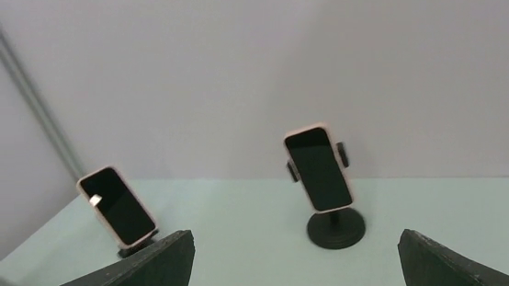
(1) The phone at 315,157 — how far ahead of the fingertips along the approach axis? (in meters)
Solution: 0.307
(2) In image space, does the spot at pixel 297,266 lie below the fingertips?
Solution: yes
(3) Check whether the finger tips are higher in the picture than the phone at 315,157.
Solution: no
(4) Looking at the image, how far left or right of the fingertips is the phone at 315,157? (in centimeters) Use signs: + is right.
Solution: 2.7
